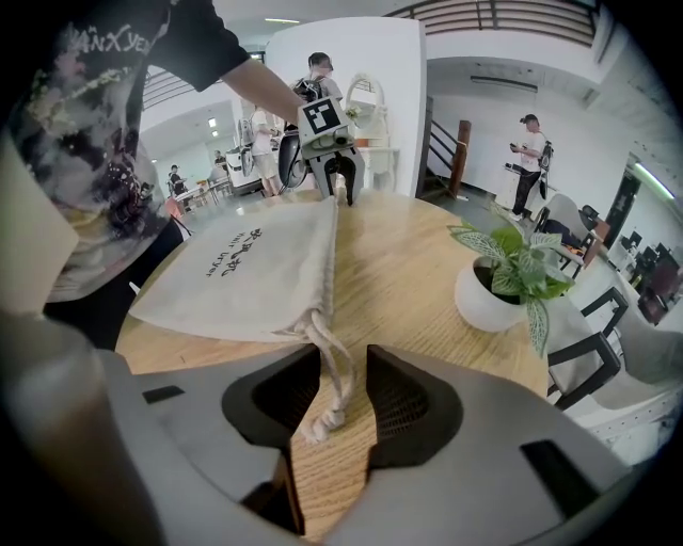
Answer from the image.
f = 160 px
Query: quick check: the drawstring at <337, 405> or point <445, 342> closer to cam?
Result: drawstring at <337, 405>
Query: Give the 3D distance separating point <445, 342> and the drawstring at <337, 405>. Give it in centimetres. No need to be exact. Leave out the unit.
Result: 9
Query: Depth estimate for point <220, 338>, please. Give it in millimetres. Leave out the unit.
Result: 112
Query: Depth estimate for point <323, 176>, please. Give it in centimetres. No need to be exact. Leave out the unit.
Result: 28
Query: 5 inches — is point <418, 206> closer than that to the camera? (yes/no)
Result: no
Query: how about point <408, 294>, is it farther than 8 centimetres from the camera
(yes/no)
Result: yes
